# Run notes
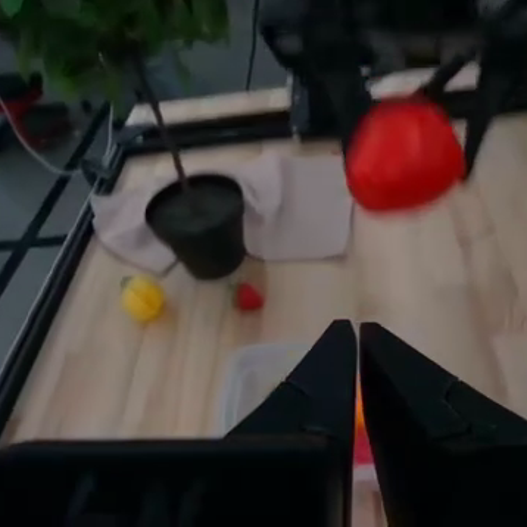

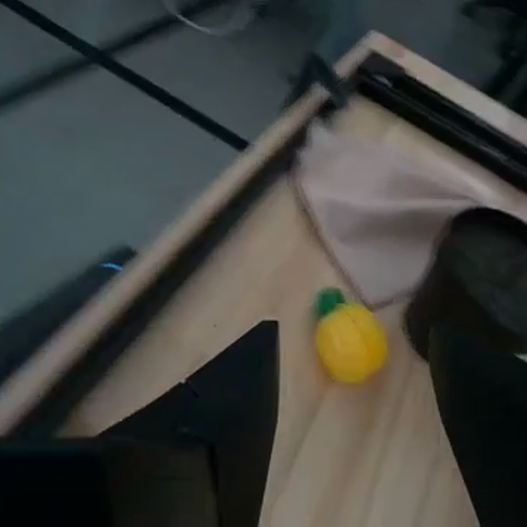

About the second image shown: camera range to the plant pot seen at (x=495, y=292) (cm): 34.3
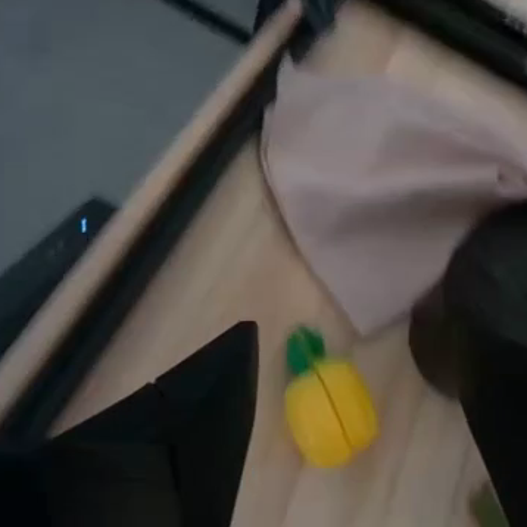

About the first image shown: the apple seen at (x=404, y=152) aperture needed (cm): 5.7
